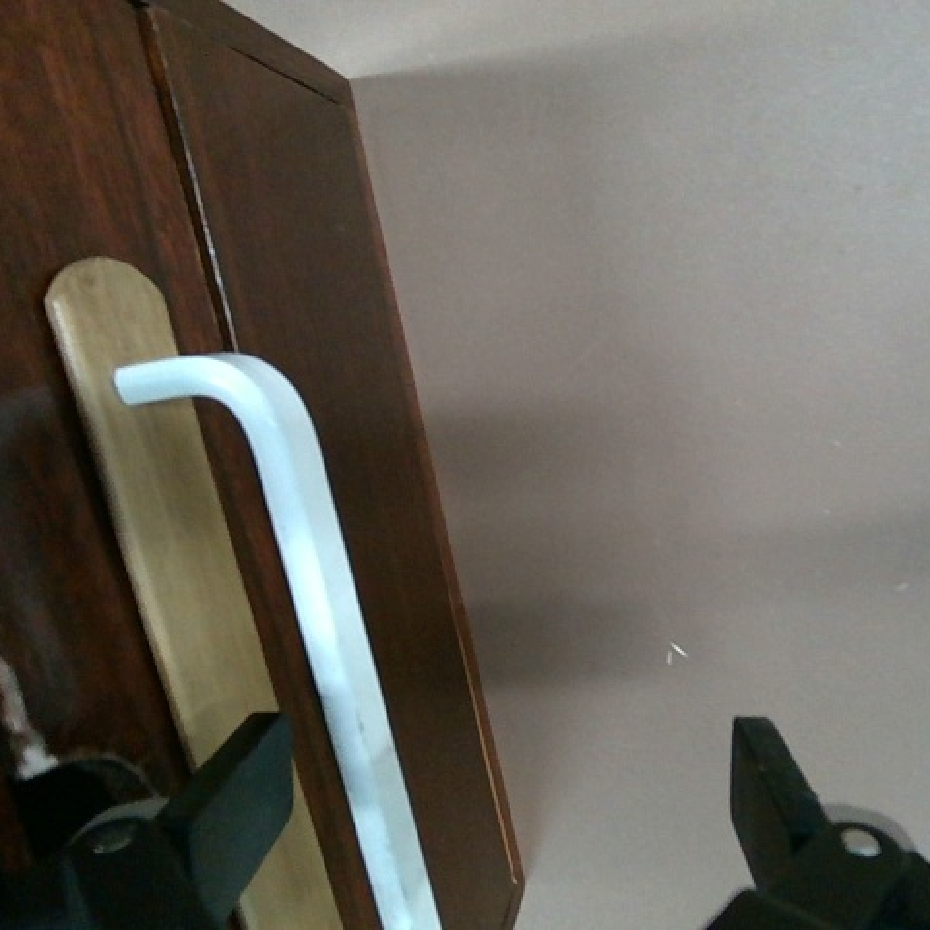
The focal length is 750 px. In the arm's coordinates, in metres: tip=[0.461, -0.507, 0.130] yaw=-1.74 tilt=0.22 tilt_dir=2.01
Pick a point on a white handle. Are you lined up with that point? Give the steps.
White handle: pixel (274, 417)
Where the gripper would land: (594, 556)
Gap right in the image ≈ -0.040 m
Gap up in the image ≈ 0.077 m
Image right, in the arm's axes = (cos(yaw), sin(yaw)) = (cos(-1.74), sin(-1.74)) = (-0.168, -0.986)
Image up, in the arm's axes = (-sin(yaw), cos(yaw)) = (0.986, -0.168)
Move = gap right × image right + gap up × image up = -0.040 × (-0.168, -0.986) + 0.077 × (0.986, -0.168) = (0.083, 0.027) m
Goal = tip + move = (0.461, -0.507) + (0.083, 0.027) = (0.544, -0.480) m
Length of the move = √(0.083² + 0.027²) = 0.087 m
Lined up (within 0.02 m)? 0.087 ≥ 0.02, so no
